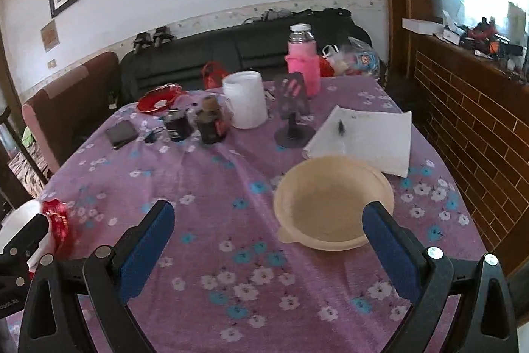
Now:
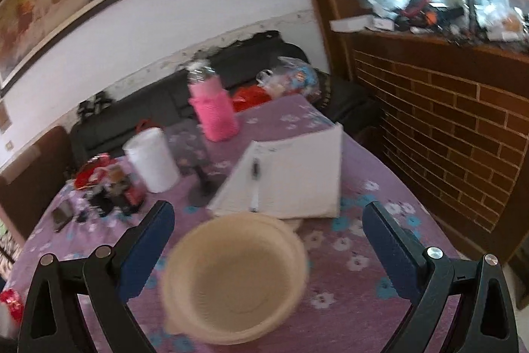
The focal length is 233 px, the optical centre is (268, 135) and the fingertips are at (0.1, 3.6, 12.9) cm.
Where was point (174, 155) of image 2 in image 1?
[266, 99]
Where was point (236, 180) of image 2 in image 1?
[324, 133]
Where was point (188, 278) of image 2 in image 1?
[290, 199]
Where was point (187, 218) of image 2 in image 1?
[278, 155]
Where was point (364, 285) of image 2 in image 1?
[420, 228]
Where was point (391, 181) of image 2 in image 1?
[442, 165]
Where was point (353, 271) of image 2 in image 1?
[413, 217]
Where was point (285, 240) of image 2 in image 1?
[377, 182]
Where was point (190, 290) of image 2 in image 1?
[291, 209]
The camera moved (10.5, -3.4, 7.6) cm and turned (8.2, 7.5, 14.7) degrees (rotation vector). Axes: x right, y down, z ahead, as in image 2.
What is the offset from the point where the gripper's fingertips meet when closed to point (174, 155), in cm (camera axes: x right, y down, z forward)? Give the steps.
In image 1: (266, 99)
Lens distortion: too large to triangulate
Depth ≈ 34.6 cm
Right of the camera ≈ -14.8 cm
Down from the camera ≈ 3.2 cm
From the fingertips = (right, down, depth) - fingertips = (-14.8, 3.2, 34.6) - (0.1, 3.6, 12.9) = (-14.9, -0.4, 21.7) cm
Between the fingers? no
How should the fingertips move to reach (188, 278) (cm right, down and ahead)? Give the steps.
In image 1: (290, 199)
Lens distortion: too large to triangulate
Depth ≈ 20.8 cm
Right of the camera ≈ -8.7 cm
Down from the camera ≈ 15.6 cm
From the fingertips = (right, down, depth) - fingertips = (-8.7, 15.6, 20.8) - (0.1, 3.6, 12.9) = (-8.8, 12.0, 7.9) cm
Between the fingers? no
